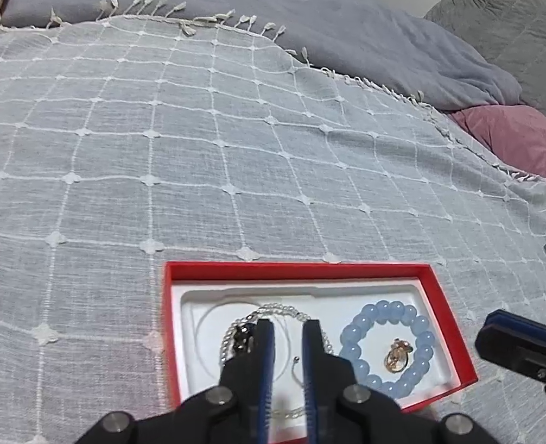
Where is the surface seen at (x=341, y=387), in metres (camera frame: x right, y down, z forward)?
(0.018, 0.043, 0.079)

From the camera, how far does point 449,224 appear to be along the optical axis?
387 mm

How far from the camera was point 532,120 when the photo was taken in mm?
728

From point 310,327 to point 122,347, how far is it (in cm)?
12.3

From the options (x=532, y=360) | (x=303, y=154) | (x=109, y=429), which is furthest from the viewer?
(x=303, y=154)

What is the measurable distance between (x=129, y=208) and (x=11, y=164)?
13.1cm

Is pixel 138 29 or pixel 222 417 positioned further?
pixel 138 29

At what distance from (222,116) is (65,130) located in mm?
181

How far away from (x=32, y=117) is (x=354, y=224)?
1.174 ft

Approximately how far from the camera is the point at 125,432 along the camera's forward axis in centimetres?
5.9

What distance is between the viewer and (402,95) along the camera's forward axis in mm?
717

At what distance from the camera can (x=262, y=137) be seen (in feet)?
1.22

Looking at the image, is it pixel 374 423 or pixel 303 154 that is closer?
pixel 374 423

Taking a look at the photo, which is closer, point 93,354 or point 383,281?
point 93,354

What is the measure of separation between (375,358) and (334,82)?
19.21 inches

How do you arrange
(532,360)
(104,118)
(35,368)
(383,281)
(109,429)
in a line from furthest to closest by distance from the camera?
1. (104,118)
2. (383,281)
3. (35,368)
4. (532,360)
5. (109,429)

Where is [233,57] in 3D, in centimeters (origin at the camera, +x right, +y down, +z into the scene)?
(-7.3, -29.4, 54.3)

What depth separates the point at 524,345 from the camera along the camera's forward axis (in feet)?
0.37

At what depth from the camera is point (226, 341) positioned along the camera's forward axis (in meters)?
0.16

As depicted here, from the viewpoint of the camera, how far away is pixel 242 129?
37.1cm

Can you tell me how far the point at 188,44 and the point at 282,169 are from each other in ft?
1.17

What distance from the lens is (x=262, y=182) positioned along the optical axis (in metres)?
0.31

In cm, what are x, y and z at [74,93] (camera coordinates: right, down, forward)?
(-23.7, -15.7, 32.7)
